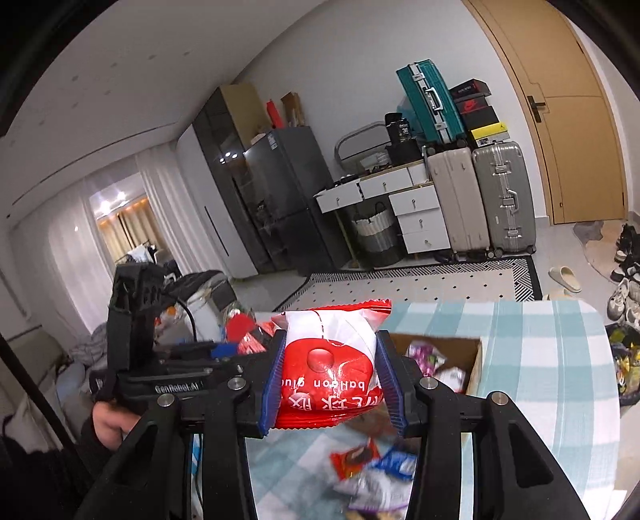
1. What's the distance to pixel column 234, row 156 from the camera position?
273.6 cm
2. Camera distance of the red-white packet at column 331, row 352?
10.9 cm
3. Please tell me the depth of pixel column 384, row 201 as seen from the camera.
217.2 cm
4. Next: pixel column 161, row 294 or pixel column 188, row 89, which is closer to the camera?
Pixel column 161, row 294
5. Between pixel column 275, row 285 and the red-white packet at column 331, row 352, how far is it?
311.2 cm
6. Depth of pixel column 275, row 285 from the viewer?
314.0 cm
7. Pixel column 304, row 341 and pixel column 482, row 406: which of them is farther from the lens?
Pixel column 304, row 341
